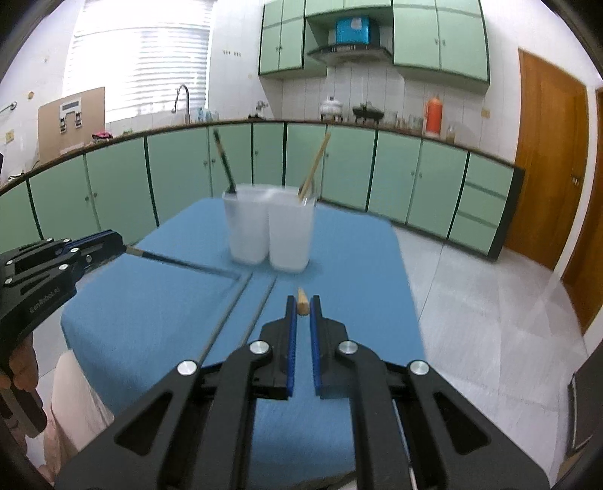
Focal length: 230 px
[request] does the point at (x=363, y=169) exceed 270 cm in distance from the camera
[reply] no
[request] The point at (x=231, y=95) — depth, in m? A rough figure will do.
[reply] 1.97 m
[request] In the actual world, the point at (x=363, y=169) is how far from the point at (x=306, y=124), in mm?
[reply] 685 mm
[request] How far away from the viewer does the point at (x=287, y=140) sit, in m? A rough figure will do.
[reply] 2.12 m
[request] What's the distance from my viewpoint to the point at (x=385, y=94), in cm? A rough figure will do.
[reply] 181 cm
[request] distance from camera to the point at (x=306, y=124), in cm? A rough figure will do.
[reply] 192 cm
